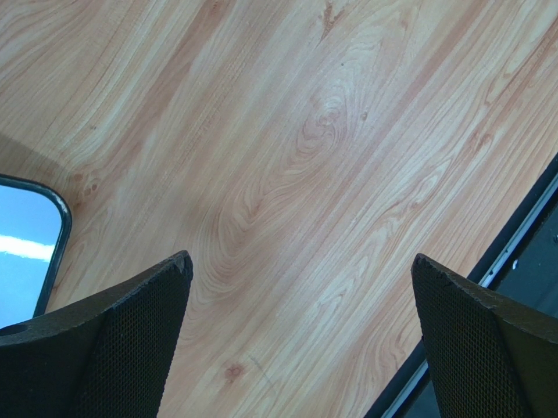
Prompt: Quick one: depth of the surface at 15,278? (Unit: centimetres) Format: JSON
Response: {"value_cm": 23.0}

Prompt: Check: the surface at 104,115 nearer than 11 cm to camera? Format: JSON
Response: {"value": false}

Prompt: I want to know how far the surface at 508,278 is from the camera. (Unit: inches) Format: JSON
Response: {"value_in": 11.8}

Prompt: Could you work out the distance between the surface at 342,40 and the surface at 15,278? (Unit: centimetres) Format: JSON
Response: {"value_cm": 25.4}

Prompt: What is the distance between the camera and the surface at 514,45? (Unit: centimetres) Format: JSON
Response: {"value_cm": 26.6}

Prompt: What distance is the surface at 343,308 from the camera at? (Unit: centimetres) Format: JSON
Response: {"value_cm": 29.0}

